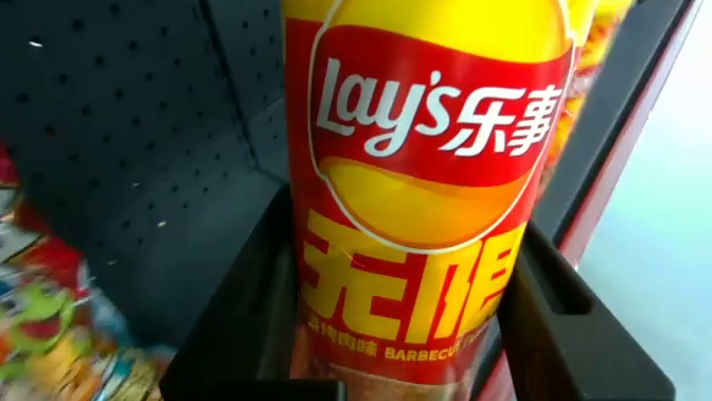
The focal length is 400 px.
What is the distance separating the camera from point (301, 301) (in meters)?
0.094

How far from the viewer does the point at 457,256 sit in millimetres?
77

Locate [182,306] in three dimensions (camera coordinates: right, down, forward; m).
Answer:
(-0.138, 0.085, 0.318)

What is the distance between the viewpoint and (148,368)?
24.4cm

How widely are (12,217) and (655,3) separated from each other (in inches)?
34.21

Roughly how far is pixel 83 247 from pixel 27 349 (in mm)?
111

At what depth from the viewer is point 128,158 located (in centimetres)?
31.2

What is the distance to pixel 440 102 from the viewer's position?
0.064 meters

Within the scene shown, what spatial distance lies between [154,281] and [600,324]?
34.0cm

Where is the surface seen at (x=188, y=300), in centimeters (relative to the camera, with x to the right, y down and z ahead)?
(-13.5, 8.1, 32.2)

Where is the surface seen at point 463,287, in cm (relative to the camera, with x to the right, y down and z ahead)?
(2.2, 1.8, 8.1)

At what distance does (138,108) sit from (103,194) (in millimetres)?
72

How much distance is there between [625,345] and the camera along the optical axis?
0.070 meters

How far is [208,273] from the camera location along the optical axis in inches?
13.29

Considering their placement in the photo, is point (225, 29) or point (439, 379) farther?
point (225, 29)

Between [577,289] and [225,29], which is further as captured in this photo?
[225,29]

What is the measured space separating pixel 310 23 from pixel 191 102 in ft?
0.995

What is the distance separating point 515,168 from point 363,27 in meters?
0.036

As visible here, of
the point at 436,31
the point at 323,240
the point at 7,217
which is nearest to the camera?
the point at 436,31

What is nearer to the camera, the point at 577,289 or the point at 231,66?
the point at 577,289

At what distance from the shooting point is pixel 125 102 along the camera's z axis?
29.5 centimetres

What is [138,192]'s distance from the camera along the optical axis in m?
0.329

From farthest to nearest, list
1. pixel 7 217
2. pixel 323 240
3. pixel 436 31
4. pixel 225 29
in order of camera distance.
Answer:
1. pixel 225 29
2. pixel 7 217
3. pixel 323 240
4. pixel 436 31
